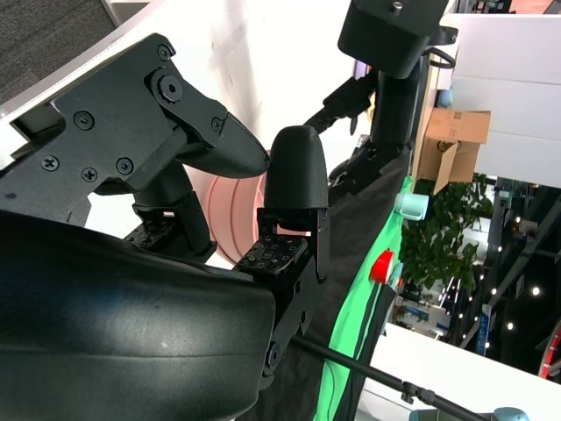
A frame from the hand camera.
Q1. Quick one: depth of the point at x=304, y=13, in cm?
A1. 46.8 cm from the camera.

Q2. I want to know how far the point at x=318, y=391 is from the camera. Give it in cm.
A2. Estimated at 80.4 cm.

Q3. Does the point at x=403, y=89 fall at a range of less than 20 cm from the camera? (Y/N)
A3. N

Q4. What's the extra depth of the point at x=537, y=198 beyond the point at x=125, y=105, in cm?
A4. It's 491.8 cm farther away.

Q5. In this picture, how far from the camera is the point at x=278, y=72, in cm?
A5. I'd estimate 44.3 cm.

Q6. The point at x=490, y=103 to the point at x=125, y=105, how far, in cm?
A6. They're about 230.3 cm apart.

